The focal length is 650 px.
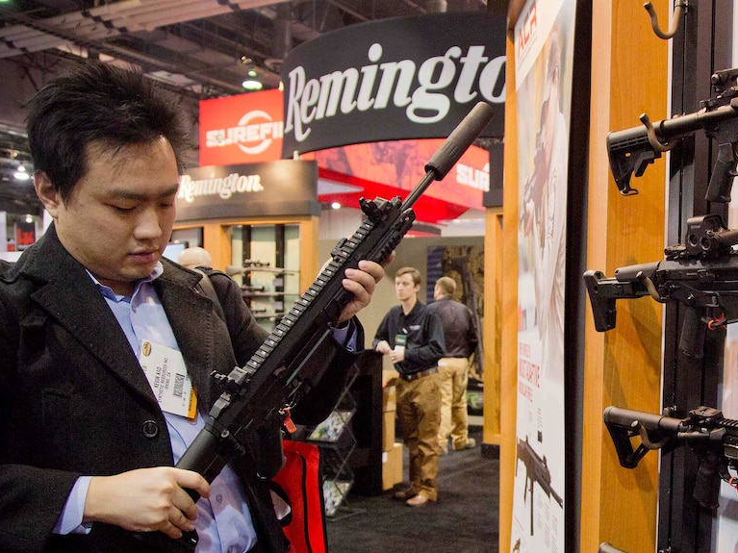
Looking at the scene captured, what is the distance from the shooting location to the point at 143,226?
44.8 inches

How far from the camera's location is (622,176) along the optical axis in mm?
957

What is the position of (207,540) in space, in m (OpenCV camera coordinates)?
(-0.30, 0.49, 1.18)

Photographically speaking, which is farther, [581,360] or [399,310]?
[399,310]

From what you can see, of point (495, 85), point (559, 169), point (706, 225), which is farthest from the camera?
point (495, 85)

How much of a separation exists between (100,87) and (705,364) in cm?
109

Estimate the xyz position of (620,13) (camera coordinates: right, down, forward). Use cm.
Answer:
(40, -42, 104)

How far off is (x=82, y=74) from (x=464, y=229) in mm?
14288

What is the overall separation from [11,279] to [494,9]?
6.12ft

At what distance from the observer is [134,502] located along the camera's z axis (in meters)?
0.99

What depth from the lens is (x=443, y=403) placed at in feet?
20.8

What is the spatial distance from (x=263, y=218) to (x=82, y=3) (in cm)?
370

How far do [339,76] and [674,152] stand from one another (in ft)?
10.1

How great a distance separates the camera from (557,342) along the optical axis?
1292 millimetres

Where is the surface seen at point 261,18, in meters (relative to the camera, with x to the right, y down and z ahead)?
(-1.62, -3.89, 9.70)

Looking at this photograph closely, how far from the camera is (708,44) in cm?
95

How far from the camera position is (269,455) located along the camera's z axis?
4.00ft

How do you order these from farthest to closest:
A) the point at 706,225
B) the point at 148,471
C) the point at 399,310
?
the point at 399,310 → the point at 148,471 → the point at 706,225

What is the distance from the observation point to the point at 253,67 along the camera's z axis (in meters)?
9.99

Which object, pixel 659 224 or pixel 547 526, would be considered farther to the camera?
pixel 547 526

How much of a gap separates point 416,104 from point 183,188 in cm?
461

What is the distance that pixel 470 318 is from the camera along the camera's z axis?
639 cm

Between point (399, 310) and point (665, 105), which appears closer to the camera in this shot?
point (665, 105)
